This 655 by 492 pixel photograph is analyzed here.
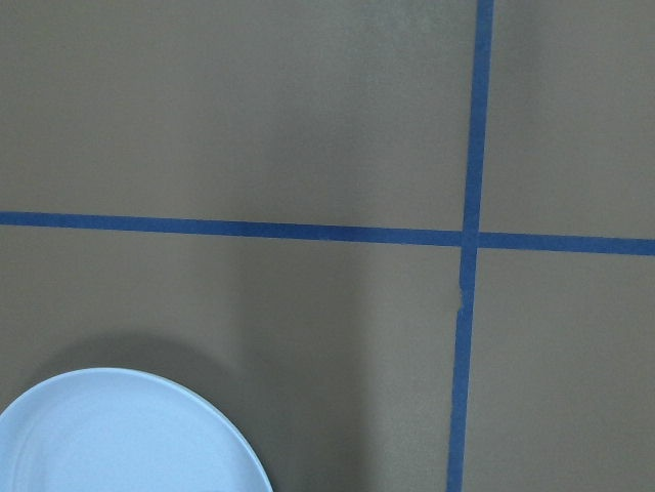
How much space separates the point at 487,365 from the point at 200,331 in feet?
0.637

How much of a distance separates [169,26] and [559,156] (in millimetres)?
267

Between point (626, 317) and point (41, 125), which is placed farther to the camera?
point (41, 125)

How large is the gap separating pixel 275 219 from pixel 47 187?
16.9 cm

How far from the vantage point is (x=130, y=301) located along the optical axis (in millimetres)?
336

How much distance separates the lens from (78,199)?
33.5 cm

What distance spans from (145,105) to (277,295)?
0.521 ft

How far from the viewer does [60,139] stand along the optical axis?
334mm

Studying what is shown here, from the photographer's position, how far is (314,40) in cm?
30.6

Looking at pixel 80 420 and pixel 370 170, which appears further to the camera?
pixel 80 420

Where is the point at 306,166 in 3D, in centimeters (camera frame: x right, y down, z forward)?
(-1.5, -5.1, 31.2)

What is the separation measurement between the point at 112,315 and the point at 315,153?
185 mm

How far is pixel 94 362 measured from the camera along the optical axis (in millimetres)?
343

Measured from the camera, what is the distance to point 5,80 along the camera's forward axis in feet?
1.106

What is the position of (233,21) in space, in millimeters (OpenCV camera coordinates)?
(-63, -147, 312)

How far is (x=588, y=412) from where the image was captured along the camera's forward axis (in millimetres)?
297

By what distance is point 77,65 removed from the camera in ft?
1.080

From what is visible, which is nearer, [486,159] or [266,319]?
[486,159]

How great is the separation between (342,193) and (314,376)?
0.125 m

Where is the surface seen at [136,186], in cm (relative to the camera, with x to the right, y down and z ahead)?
(-13.4, -4.1, 32.9)

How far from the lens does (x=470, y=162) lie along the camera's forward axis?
0.298 meters
